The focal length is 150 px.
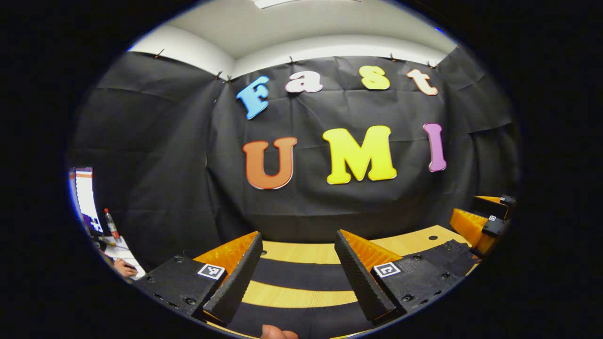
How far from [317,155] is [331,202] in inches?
9.31

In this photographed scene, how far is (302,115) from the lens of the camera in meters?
0.678

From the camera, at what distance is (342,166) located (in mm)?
604

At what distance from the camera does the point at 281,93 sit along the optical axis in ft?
2.342

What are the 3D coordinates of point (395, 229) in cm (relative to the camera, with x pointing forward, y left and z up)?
(53.2, -42.3, -29.0)

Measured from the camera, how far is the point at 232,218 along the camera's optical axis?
697 mm

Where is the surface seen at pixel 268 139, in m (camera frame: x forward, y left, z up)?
(0.712, 0.160, 0.184)

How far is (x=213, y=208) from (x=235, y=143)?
42.4 centimetres

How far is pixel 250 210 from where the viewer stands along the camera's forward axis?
67.7cm

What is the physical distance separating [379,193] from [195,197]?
875 mm

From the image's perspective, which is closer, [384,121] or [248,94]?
[384,121]

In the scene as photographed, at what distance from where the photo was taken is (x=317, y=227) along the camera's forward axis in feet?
1.961

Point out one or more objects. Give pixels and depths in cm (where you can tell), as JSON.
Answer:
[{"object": "bottle", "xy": [109, 221]}, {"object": "light wooden table", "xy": [301, 252], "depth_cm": 54.0}]

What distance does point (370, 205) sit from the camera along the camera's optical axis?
55.9cm

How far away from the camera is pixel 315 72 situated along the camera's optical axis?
0.673m

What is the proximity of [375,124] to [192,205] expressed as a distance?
986 millimetres

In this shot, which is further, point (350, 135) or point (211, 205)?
point (211, 205)

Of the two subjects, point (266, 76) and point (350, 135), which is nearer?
point (350, 135)
